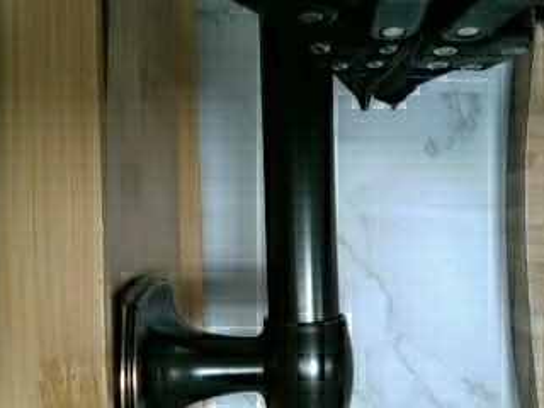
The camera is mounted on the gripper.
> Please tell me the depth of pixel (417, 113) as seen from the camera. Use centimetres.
22.5
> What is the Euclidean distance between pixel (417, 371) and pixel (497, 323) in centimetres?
3.9
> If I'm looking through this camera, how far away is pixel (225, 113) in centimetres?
22.9
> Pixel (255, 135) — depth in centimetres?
22.9
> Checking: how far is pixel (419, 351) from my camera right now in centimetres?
22.5
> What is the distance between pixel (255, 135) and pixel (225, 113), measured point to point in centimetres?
1.7
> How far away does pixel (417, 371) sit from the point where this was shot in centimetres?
22.5
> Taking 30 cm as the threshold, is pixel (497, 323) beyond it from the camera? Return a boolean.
false
